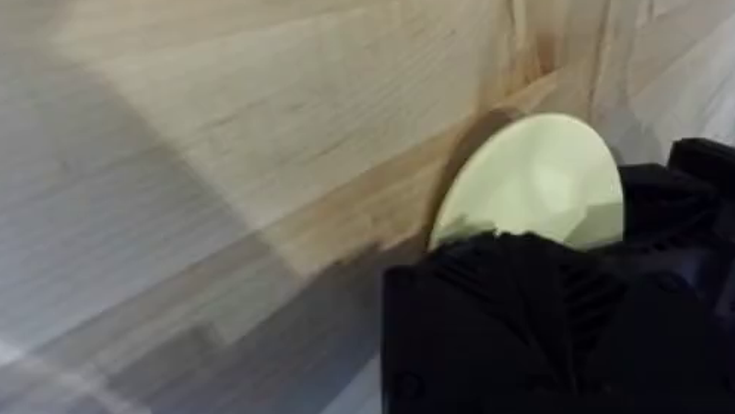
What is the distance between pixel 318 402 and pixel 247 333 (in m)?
0.041

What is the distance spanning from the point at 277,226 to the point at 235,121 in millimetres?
29

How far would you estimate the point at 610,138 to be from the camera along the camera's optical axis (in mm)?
339

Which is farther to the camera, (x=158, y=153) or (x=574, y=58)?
(x=574, y=58)

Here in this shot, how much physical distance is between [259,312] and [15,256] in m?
0.059

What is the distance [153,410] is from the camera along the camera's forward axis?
0.389 ft

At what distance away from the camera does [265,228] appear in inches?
5.25

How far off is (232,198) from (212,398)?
49 millimetres

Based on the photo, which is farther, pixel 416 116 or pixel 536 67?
pixel 536 67

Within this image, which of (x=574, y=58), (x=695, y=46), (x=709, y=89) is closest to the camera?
(x=574, y=58)

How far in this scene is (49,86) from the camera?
91 millimetres

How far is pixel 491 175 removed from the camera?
0.192 m

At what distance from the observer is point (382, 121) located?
161 millimetres

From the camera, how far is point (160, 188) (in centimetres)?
11.0

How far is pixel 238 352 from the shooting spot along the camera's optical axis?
135mm

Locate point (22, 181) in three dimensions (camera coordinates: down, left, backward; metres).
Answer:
(-0.004, 0.058, -0.090)

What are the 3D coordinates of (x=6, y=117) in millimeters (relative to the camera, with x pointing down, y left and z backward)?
(-14, 58, -87)

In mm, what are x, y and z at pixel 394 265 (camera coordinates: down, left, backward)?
(20, -9, -180)

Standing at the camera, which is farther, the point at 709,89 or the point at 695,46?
the point at 709,89

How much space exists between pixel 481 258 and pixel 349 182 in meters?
0.050

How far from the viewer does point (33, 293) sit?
0.095m

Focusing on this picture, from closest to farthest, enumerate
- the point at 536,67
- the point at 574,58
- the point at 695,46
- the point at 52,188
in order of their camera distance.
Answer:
the point at 52,188
the point at 536,67
the point at 574,58
the point at 695,46

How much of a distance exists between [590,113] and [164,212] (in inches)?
10.25
